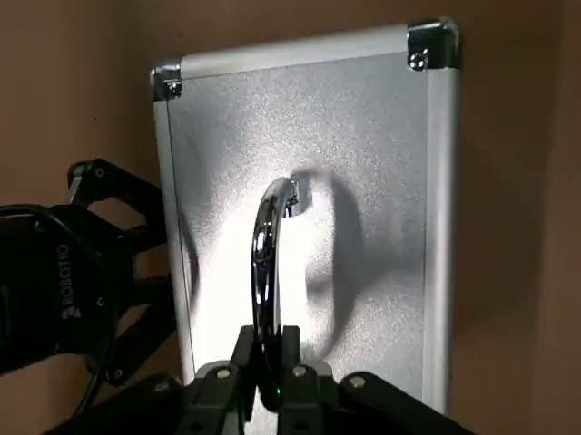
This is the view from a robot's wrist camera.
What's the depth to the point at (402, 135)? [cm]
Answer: Approx. 15.8cm.
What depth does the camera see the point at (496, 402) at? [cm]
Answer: Approx. 32.0cm.
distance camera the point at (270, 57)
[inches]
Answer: Approx. 6.6in.
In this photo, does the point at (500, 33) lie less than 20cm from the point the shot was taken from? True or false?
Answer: False.
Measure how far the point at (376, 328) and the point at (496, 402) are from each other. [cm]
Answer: Approx. 23.1cm.
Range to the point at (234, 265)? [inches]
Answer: Approx. 7.5in.
